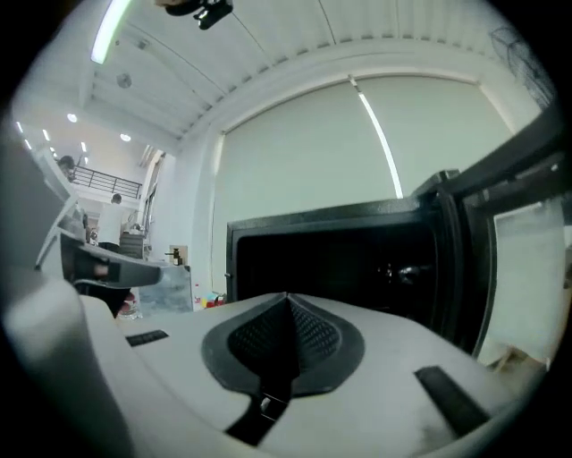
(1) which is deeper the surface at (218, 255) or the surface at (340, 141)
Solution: The farther one is the surface at (218, 255).
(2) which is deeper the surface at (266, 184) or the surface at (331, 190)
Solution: The farther one is the surface at (266, 184).
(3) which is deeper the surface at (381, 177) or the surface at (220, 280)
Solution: The farther one is the surface at (220, 280).
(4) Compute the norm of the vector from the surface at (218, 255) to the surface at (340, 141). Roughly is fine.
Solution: approx 164 cm
